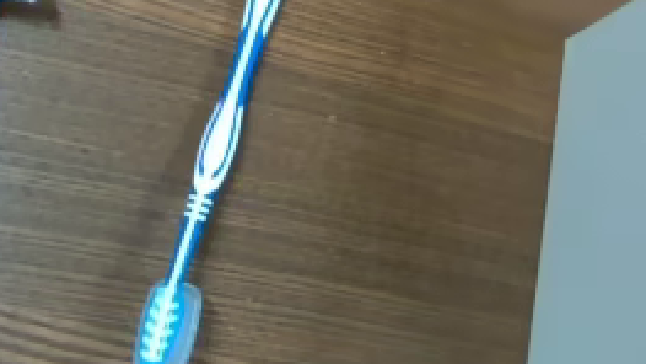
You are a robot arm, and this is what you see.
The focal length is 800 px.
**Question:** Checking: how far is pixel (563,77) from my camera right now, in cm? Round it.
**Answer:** 36cm

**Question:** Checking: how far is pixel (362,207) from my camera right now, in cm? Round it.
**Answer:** 33cm

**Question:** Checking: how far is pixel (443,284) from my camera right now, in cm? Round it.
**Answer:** 33cm

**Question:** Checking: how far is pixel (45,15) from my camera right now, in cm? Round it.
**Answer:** 31cm

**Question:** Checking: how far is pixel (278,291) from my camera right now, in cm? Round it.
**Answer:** 31cm

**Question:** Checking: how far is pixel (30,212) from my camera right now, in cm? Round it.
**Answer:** 29cm

